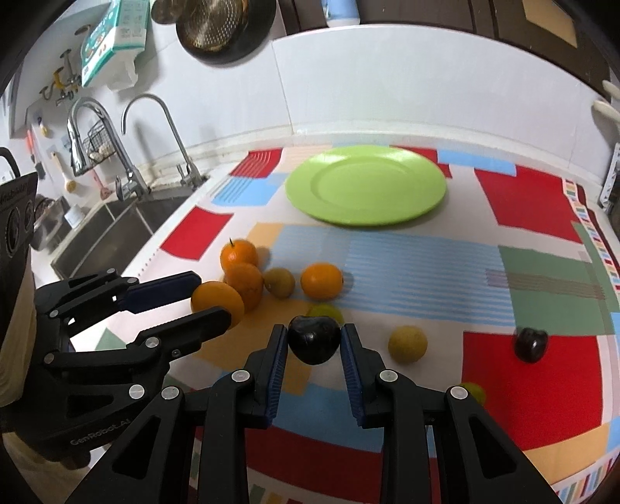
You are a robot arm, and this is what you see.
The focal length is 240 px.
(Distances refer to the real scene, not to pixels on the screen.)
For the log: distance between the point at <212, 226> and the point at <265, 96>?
28.5 centimeters.
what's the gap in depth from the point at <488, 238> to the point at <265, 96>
15.8 centimeters.
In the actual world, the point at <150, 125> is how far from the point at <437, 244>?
74.9 centimeters.
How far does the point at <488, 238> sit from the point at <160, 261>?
41.2 centimeters.
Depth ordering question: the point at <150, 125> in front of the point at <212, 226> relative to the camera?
No.
